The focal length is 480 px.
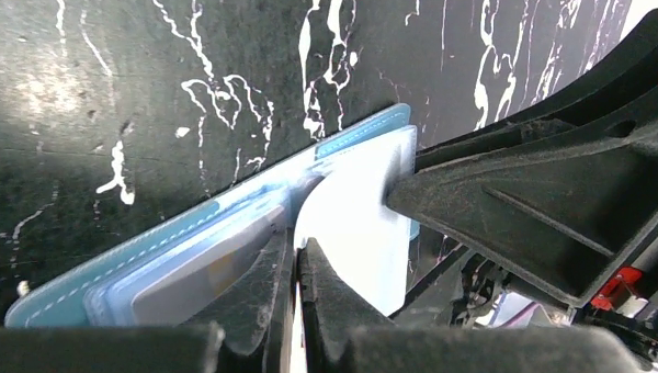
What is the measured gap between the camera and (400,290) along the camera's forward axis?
0.23m

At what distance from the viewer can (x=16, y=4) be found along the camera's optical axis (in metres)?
0.08

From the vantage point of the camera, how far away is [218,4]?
11.5 cm

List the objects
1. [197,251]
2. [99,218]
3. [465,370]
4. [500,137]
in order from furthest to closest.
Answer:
[500,137]
[197,251]
[99,218]
[465,370]

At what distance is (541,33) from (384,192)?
0.20m

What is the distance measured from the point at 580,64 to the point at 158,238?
0.43 m

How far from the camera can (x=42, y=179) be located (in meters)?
0.09

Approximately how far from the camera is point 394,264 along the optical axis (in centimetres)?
21.8

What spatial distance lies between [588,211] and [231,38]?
138 millimetres

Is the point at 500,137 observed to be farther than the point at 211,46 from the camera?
Yes

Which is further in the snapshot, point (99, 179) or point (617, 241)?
point (617, 241)

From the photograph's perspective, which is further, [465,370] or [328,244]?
[328,244]

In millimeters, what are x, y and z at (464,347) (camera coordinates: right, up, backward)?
(9, -11, -34)

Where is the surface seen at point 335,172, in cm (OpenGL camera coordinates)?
(0.2, 0.5, -16.7)

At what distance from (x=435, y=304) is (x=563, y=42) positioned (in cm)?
22.1

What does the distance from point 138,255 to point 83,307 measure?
17 mm

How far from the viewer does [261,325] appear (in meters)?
0.08

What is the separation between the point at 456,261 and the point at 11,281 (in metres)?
0.29

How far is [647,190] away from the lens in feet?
0.54

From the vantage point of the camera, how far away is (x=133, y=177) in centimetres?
11.1

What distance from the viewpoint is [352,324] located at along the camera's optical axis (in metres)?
0.08

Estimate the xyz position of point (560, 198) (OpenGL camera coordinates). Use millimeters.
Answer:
(83, -4, -175)

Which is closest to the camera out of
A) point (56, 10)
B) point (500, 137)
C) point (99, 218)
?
point (56, 10)
